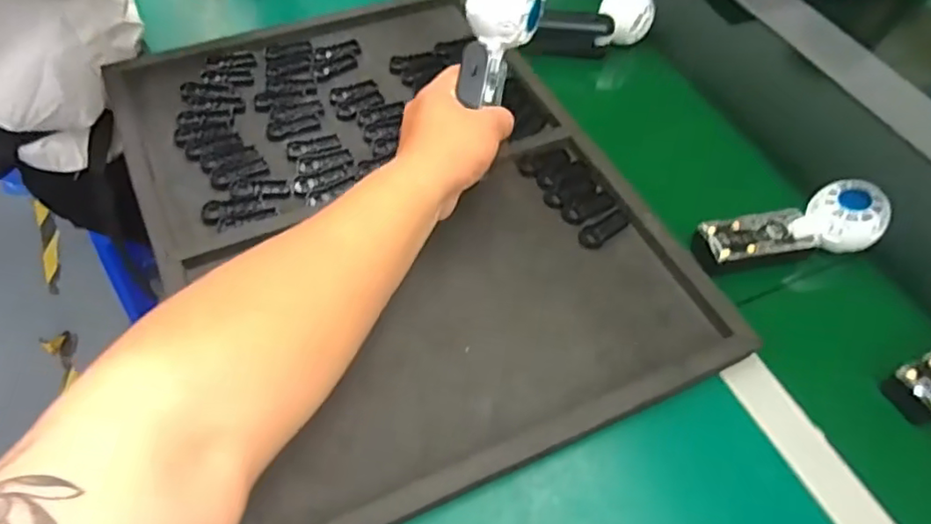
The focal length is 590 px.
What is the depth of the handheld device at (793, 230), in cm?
54.7
